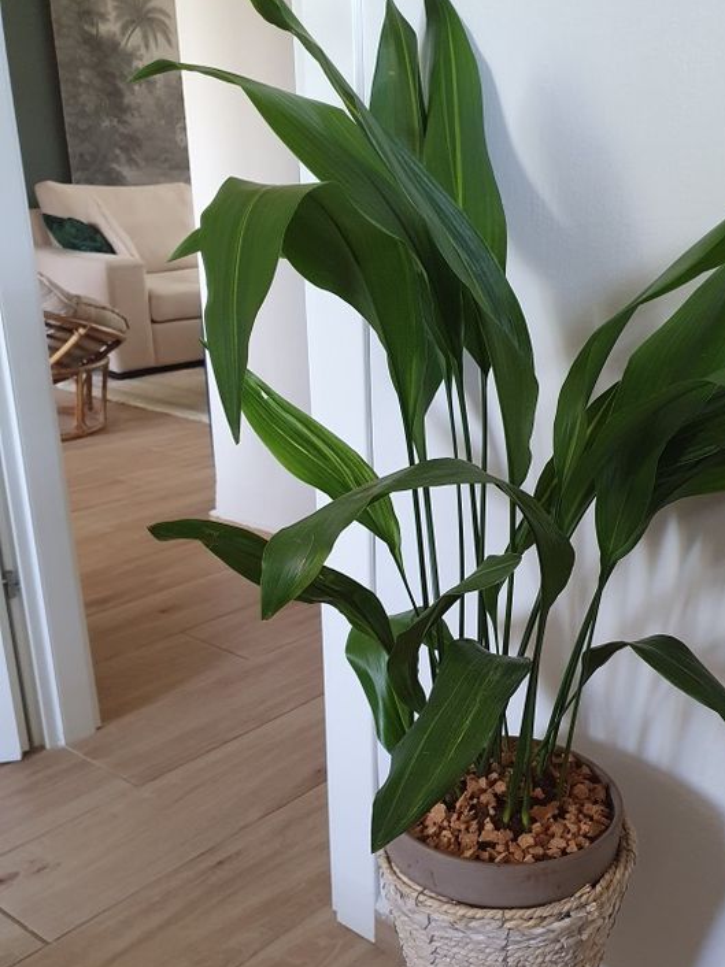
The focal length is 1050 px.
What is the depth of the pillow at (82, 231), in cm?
480.7
